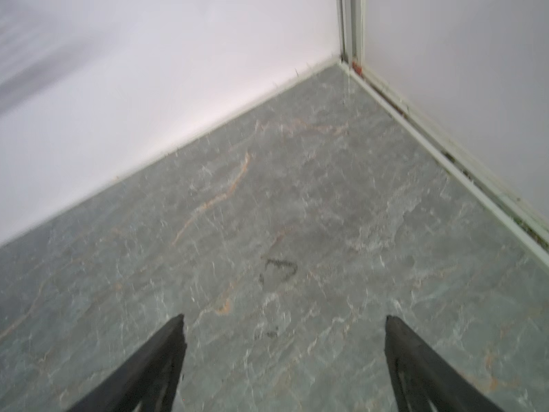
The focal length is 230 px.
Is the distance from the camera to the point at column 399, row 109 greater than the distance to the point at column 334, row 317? Yes
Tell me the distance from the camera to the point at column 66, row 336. 34.2 centimetres
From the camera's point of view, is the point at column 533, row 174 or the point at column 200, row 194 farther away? The point at column 200, row 194
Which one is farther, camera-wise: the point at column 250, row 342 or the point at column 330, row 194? The point at column 330, row 194
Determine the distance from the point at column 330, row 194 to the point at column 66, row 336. 41.1 centimetres
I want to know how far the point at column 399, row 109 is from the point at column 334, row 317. 30.3 centimetres
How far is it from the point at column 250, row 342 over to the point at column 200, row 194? 22.0 centimetres
